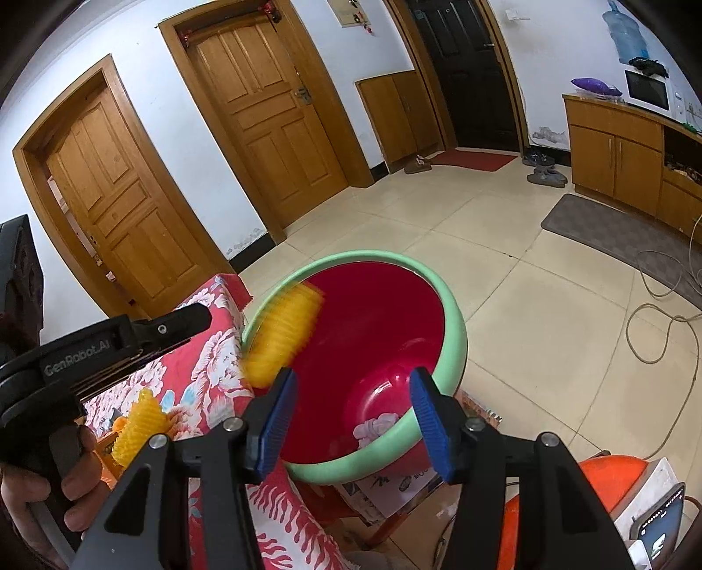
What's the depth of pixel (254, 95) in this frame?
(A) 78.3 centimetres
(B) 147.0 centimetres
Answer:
(B)
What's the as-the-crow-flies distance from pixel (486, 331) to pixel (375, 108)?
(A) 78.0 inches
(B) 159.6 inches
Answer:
(A)
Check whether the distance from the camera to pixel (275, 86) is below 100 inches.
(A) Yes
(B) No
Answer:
(A)
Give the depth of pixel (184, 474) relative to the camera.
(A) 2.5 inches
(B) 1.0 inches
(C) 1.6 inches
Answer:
(A)
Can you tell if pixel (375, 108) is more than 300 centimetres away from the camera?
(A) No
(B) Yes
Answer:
(A)
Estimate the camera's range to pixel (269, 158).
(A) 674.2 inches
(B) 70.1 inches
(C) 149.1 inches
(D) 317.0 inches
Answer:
(B)
